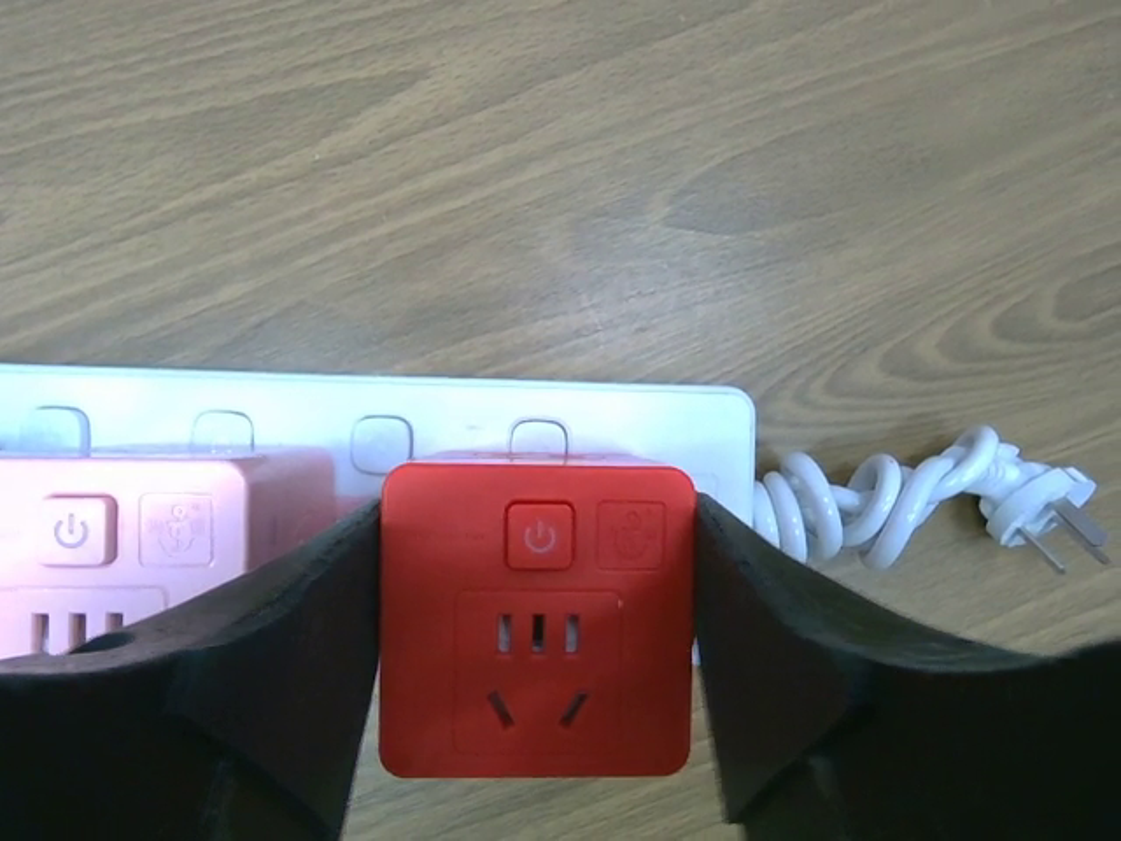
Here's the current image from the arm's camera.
<question>How wide should I open the fingers to get around the red cube plug at pixel (x=538, y=577) in metres? Digits only.</question>
<answer>0.057</answer>
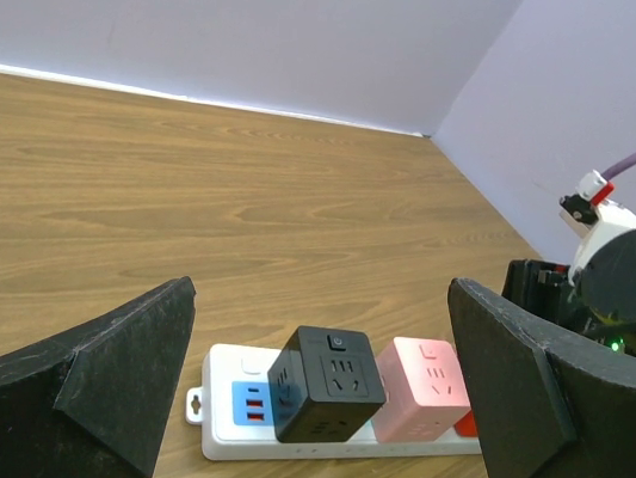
<question>How wide should I open the fingers to get around the black plug at pixel (x=327, y=391) in metres? Digits only.</question>
<answer>0.080</answer>
